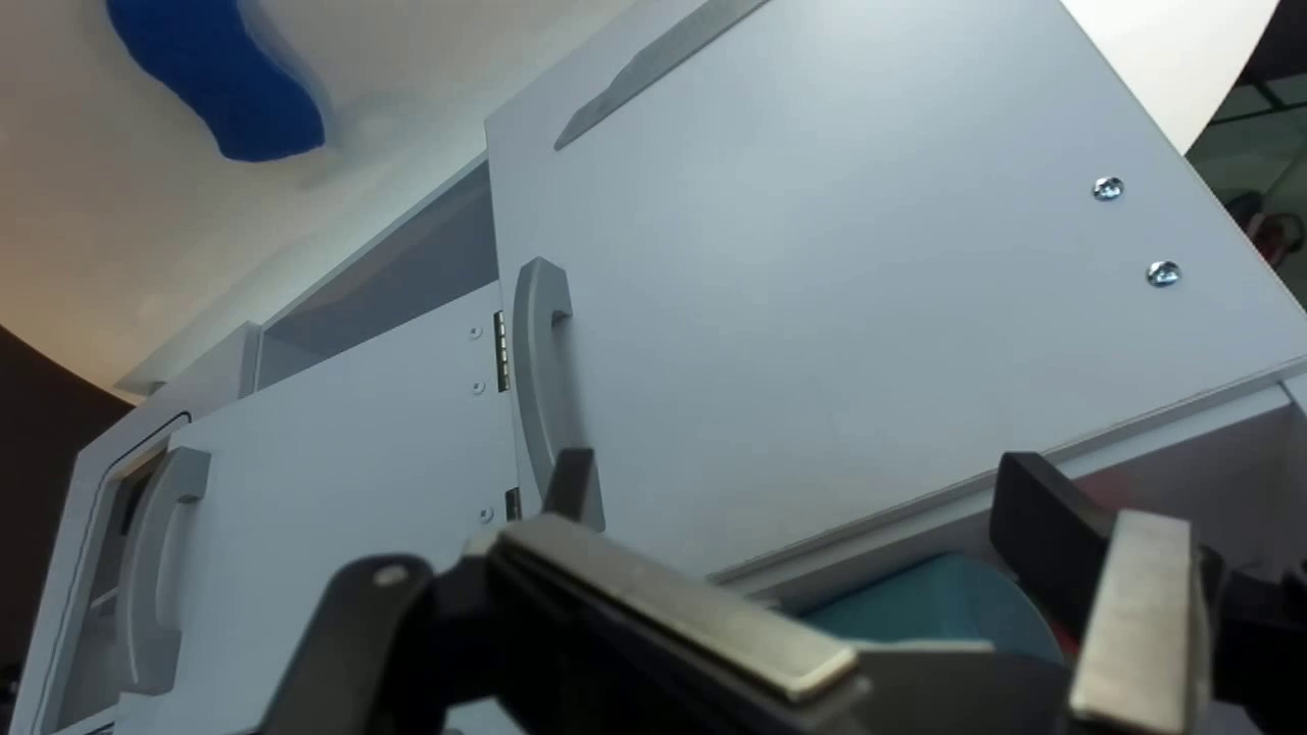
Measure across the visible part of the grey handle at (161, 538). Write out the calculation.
Real size ≈ 12.5 cm
Endpoints: (136, 692), (176, 450)
Apparent size = √((176 − 136)² + (692 − 450)²) = 245 px
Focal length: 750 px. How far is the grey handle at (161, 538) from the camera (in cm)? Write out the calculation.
Distance from the camera = focal length × real size ÷ apparent size = 750 × 12.5 ÷ 245 = 38.3 cm
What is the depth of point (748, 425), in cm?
26.3
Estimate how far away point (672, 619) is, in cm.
8.8
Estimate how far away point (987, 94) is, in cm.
25.6
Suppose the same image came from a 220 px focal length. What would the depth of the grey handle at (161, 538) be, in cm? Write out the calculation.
Distance from the camera = focal length × real size ÷ apparent size = 220 × 12.5 ÷ 245 = 11.2 cm
